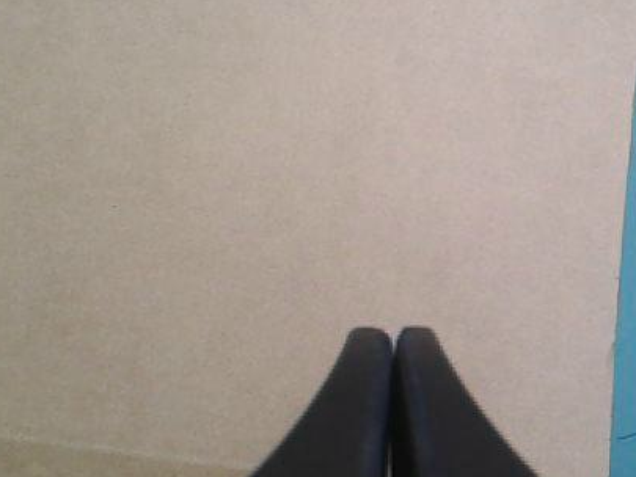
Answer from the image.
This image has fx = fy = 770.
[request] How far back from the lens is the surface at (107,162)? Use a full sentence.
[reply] The depth of the surface at (107,162) is 12.3 inches.
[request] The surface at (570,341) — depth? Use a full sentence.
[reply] The surface at (570,341) appears at a camera distance of 11.7 inches.
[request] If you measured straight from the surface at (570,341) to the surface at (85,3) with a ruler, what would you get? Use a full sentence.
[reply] distance from the surface at (570,341) to the surface at (85,3) is roughly 9.3 inches
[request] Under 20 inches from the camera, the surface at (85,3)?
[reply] yes
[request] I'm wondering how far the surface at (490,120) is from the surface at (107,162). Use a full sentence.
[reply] The surface at (490,120) lies at a distance from the surface at (107,162) of about 6.0 inches.
